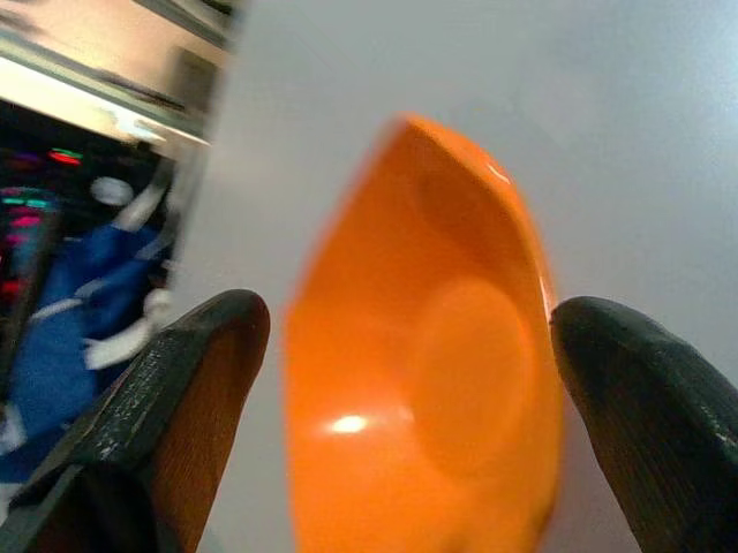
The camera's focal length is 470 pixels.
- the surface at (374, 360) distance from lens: 24 centimetres
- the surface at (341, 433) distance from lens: 24 centimetres
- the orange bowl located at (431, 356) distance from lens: 23 centimetres
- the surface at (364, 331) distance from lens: 24 centimetres
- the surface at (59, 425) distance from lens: 60 centimetres
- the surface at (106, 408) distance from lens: 6 centimetres
